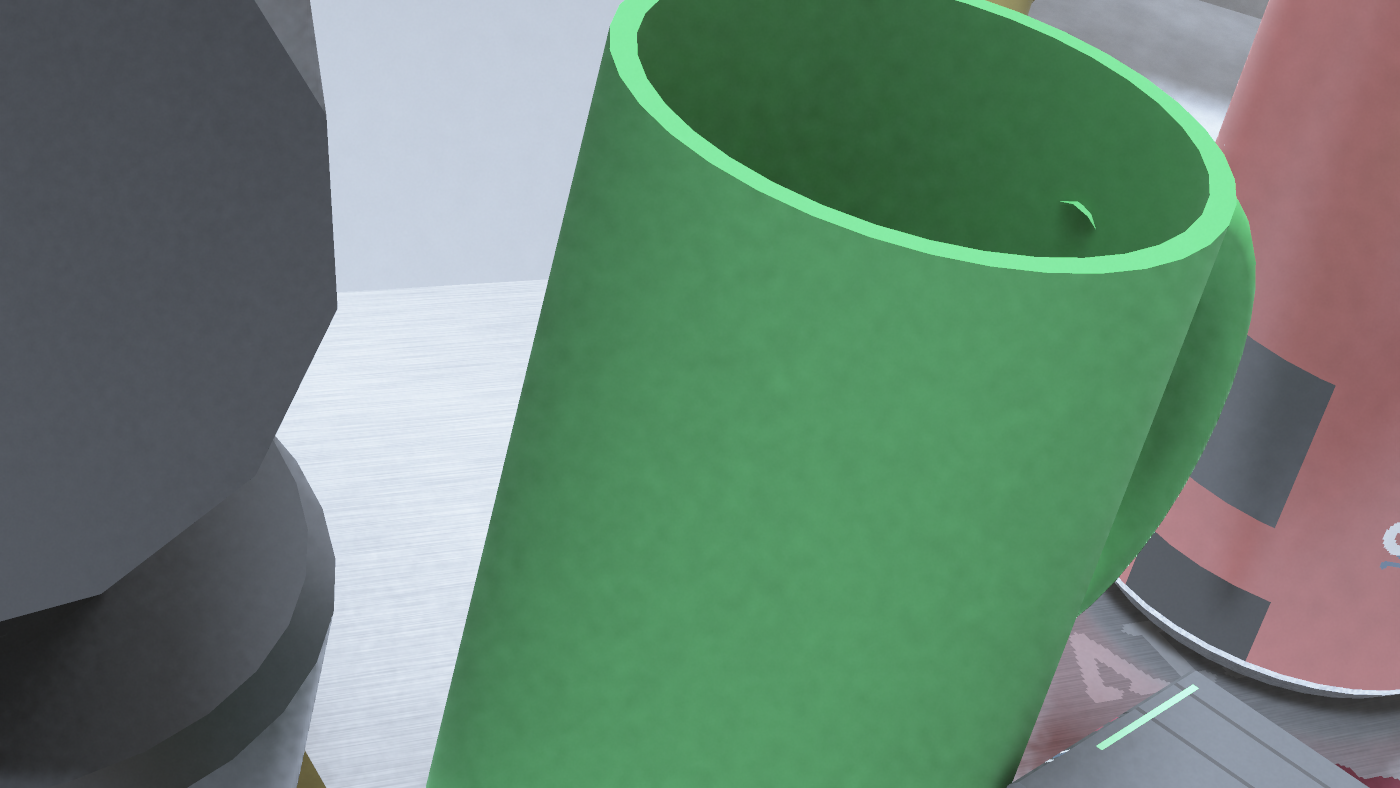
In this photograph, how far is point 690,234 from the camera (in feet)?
0.885

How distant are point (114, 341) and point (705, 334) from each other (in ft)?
0.197

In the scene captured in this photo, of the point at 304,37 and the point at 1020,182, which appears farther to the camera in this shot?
the point at 1020,182

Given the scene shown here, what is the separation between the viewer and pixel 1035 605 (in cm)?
29.3

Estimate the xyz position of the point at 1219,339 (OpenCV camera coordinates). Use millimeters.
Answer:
(67, -7, 345)

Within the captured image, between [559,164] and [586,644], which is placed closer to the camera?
[586,644]

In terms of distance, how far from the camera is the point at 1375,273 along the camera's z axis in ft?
1.215

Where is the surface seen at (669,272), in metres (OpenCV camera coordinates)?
(-0.003, -0.012, 0.273)

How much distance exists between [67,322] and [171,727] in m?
0.059

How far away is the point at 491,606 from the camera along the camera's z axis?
0.312 m

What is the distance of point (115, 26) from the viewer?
0.755ft

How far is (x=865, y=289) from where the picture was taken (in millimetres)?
263

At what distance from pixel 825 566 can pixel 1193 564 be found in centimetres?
13.7

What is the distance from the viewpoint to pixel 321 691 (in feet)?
1.159

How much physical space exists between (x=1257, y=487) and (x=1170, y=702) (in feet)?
0.225

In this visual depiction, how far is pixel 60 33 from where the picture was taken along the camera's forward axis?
0.753 ft
